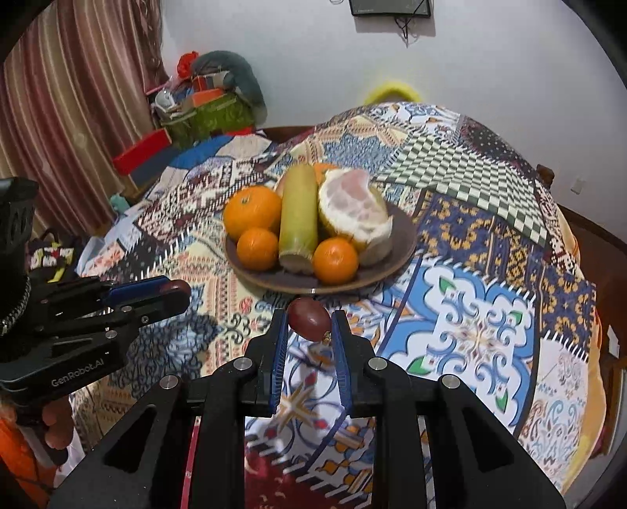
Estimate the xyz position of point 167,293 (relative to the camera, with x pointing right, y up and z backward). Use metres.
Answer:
(-0.090, -0.022, -0.138)

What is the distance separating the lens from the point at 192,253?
24.8 centimetres

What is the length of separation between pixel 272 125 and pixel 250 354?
175.7 cm

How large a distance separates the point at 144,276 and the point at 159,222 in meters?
0.14

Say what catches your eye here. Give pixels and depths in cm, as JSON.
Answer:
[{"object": "plate", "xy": [270, 276], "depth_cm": 20.0}, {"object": "round table", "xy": [490, 325], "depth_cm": 14.3}, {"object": "grey cushion", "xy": [245, 77], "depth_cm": 118.6}]

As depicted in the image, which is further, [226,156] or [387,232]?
[226,156]

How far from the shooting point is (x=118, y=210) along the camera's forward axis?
4.247ft

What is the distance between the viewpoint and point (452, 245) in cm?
20.9

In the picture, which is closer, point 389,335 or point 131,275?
point 389,335

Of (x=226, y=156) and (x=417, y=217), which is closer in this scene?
(x=417, y=217)

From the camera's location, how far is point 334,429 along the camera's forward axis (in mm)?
123

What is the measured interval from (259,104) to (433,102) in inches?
43.51

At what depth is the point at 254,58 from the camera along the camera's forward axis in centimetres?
114.1

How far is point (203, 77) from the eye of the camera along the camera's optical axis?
1153 mm

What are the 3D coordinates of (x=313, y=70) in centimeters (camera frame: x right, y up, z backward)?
(4.1, 109.9, -109.4)

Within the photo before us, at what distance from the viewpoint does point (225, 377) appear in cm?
7.0

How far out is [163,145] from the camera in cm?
88.3

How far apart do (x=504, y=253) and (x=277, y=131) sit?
91.2 cm
